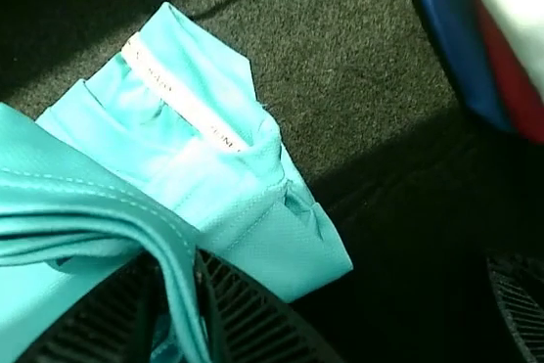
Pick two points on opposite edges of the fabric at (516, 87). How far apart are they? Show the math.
Physical size ≈ 5.6 cm
Edge pixels: (480, 0), (540, 142)
Size in pixels = √((540 - 480)² + (142 - 0)²) = 154 px
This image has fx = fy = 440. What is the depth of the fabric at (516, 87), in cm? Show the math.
Distance = focal length · physical size / size in pixels = 440 · 5.6 / 154 = 16.0 cm
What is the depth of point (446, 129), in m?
0.190
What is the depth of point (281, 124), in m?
0.187
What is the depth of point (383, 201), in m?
0.193
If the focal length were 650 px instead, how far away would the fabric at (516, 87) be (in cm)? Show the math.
Distance = focal length · physical size / size in pixels = 650 · 5.6 / 154 = 23.6 cm
